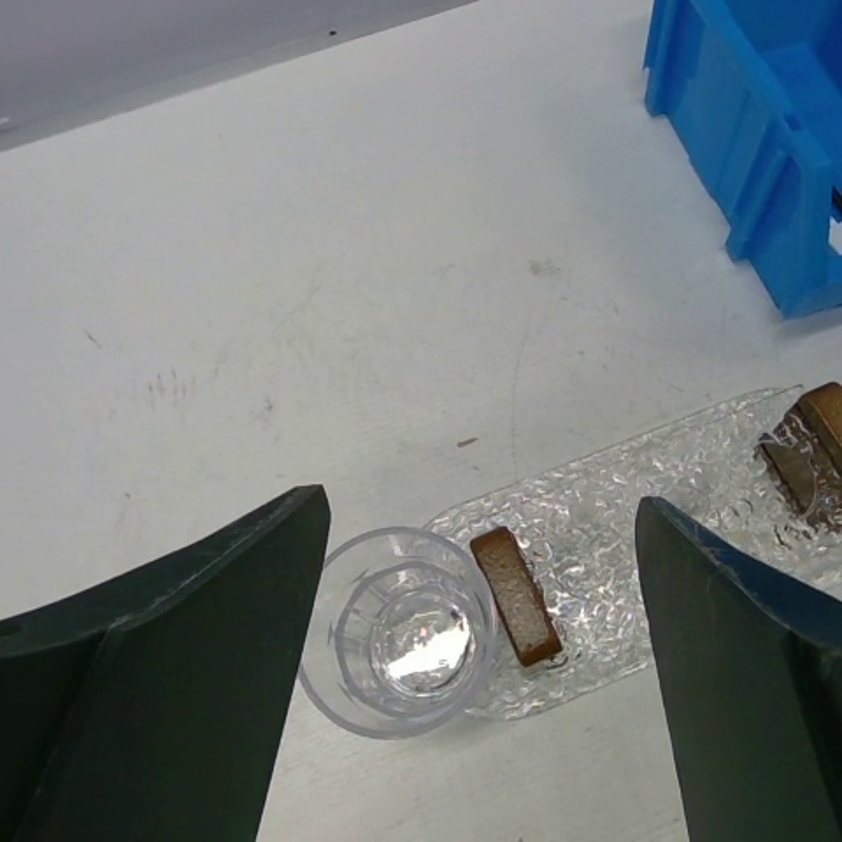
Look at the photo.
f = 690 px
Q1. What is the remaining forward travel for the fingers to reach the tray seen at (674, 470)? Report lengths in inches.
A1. roughly 5.9 in

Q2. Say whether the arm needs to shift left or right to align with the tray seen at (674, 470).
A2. right

